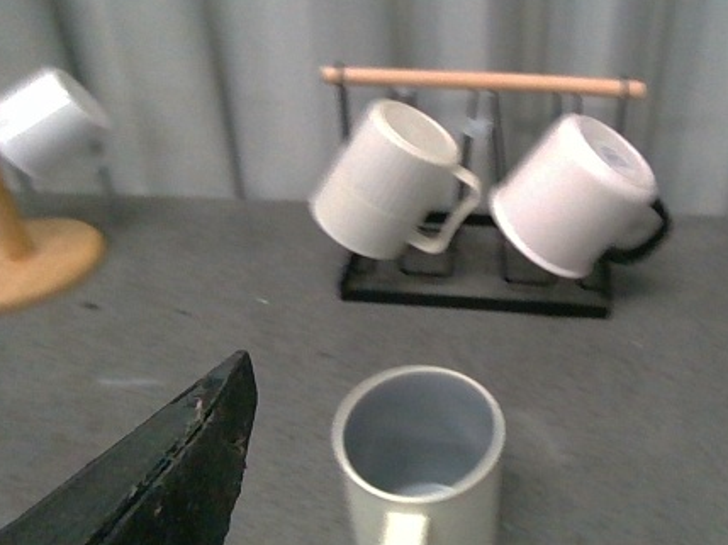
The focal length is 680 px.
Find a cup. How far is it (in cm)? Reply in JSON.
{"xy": [418, 433], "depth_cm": 38.5}
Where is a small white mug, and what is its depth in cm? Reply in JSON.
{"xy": [579, 196], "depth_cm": 46.1}
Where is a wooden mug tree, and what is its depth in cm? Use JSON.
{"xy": [14, 267], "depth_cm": 58.6}
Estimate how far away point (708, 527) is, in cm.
38.5
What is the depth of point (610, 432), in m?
0.45
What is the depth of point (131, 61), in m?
0.62
